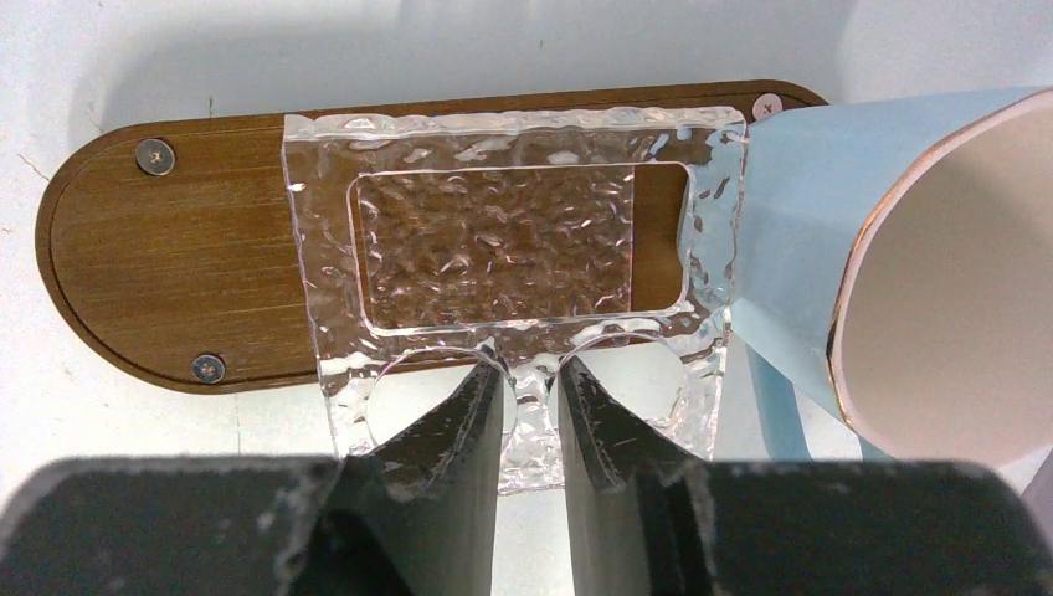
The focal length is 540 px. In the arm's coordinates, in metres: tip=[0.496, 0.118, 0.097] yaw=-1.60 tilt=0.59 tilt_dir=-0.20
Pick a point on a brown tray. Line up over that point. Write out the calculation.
Brown tray: at (165, 248)
Going straight down, the gripper lands at: (528, 361)
Offset right in the image ≈ -0.122 m
Offset up in the image ≈ 0.022 m
Image right, in the arm's axes = (cos(yaw), sin(yaw)) = (cos(-1.60), sin(-1.60)) = (-0.029, -1.000)
Image up, in the arm's axes = (-sin(yaw), cos(yaw)) = (1.000, -0.029)
Move = offset right · image right + offset up · image up = -0.122 · (-0.029, -1.000) + 0.022 · (1.000, -0.029) = (0.026, 0.121) m
Goal = tip + move = (0.496, 0.118) + (0.026, 0.121) = (0.522, 0.239) m
Distance to move = √(0.026² + 0.121²) = 0.124 m
Lined up already (within 0.02 m)? 0.124 ≥ 0.02, so no
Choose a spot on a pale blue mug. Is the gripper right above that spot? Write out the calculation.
Pale blue mug: at (842, 207)
Going straight down, the gripper lands at: (528, 361)
Offset right in the image ≈ 0.058 m
Offset up in the image ≈ 0.047 m
Image right, in the arm's axes = (cos(yaw), sin(yaw)) = (cos(-1.60), sin(-1.60)) = (-0.029, -1.000)
Image up, in the arm's axes = (-sin(yaw), cos(yaw)) = (1.000, -0.029)
Move = offset right · image right + offset up · image up = 0.058 · (-0.029, -1.000) + 0.047 · (1.000, -0.029) = (0.045, -0.059) m
Goal = tip + move = (0.496, 0.118) + (0.045, -0.059) = (0.541, 0.059) m
Distance to move = √(0.045² + (-0.059)²) = 0.074 m
Lined up (within 0.02 m)? 0.074 ≥ 0.02, so no
